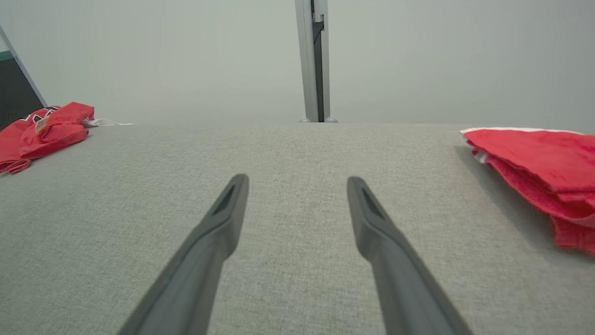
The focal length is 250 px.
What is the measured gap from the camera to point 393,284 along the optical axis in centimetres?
6.5

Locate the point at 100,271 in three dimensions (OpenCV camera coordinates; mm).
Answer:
(-164, 87, 205)

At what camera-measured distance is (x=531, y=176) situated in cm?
18.9

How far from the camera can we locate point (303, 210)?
0.23 m

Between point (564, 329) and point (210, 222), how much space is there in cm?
20.9

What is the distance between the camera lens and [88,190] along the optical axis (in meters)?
0.30

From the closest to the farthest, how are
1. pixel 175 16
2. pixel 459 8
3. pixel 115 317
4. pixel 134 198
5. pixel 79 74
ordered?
pixel 115 317 → pixel 134 198 → pixel 459 8 → pixel 175 16 → pixel 79 74

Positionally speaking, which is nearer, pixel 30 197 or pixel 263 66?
pixel 30 197

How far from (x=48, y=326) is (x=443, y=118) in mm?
771

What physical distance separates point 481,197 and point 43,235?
43.2 centimetres

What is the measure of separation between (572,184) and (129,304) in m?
0.33

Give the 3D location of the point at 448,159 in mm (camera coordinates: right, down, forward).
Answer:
(175, -10, 285)

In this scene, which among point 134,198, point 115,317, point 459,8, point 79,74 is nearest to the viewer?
point 115,317

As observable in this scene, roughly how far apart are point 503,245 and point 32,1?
3.950 feet

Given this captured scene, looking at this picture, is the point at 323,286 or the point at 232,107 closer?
the point at 323,286

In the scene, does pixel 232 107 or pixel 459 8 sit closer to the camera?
pixel 459 8

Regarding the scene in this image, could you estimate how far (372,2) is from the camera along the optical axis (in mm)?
544

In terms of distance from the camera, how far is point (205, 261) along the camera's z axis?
6.9 cm

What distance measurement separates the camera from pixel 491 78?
0.56 metres

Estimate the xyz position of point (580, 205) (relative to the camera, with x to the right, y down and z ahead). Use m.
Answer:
(0.191, 0.025, 0.157)

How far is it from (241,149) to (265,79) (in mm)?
403

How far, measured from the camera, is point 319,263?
188mm

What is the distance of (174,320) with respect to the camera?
0.181 ft
